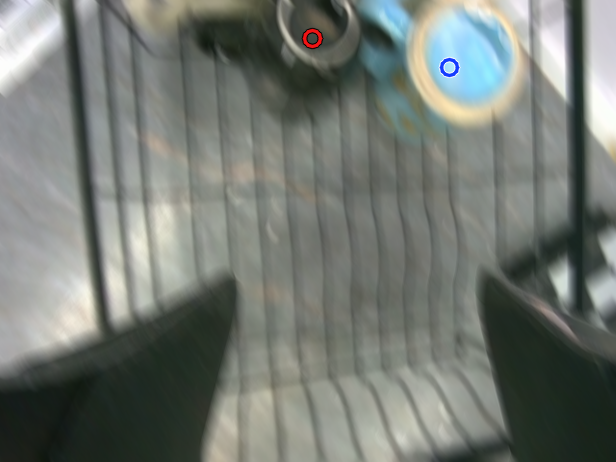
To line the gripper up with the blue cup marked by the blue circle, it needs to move 2.4 inches right.
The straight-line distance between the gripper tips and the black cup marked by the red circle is 6.9 inches.
